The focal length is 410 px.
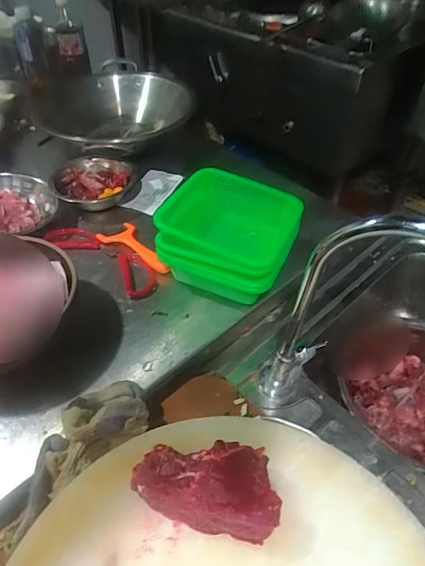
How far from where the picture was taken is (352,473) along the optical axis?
0.433 meters

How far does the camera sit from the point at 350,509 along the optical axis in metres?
0.411

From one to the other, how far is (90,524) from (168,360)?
0.689 feet

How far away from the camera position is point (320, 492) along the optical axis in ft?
1.382

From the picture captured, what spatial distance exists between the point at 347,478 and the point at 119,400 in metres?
0.264

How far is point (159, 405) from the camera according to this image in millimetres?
530

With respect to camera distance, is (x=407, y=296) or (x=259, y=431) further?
(x=407, y=296)

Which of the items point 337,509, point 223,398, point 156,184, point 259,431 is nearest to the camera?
point 337,509

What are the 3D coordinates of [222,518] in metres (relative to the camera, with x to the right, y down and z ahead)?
(0.009, 0.206, 0.357)

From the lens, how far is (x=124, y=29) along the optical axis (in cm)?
247.2

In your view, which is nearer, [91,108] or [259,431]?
[259,431]

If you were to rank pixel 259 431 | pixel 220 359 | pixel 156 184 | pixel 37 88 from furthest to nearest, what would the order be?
pixel 37 88, pixel 156 184, pixel 220 359, pixel 259 431

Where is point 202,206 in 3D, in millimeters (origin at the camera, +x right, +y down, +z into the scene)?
(-16, -124, 666)

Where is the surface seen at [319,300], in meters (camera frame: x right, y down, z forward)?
(0.185, 0.031, 0.711)

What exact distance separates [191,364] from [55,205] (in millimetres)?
417

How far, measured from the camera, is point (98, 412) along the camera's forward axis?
452mm

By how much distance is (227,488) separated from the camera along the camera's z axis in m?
0.365

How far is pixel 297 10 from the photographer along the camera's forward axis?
204.1 centimetres

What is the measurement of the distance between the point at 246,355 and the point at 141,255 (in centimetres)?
24.0

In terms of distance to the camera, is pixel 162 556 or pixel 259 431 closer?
pixel 162 556

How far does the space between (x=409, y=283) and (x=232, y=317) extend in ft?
1.558

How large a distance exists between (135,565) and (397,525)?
25.2 cm

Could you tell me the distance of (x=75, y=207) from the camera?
76.2 cm
